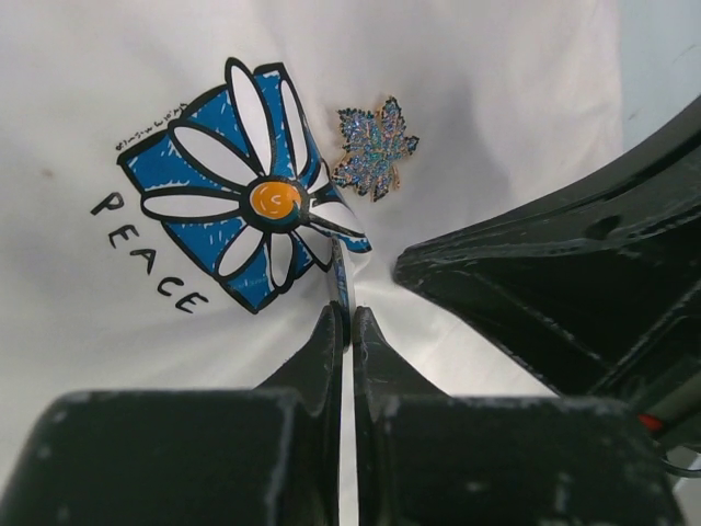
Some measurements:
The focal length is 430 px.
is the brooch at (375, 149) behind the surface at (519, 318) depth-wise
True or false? true
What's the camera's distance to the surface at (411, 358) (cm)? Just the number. 19.1
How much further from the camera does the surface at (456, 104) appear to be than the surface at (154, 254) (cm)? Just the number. 4.0
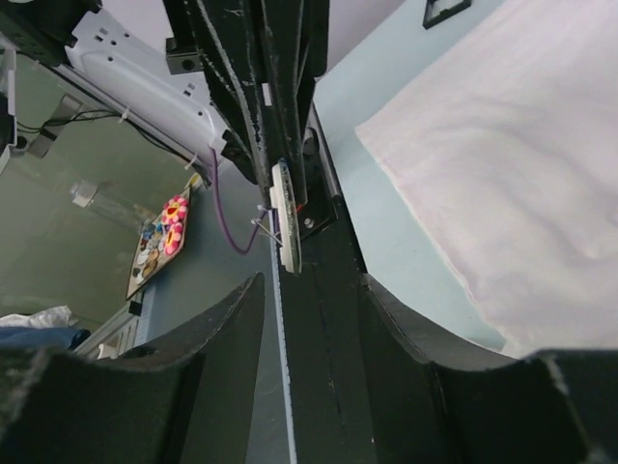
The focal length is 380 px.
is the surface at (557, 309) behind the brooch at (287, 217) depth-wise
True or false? true
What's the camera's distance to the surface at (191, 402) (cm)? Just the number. 6.0
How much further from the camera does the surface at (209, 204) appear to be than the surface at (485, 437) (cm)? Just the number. 78.0
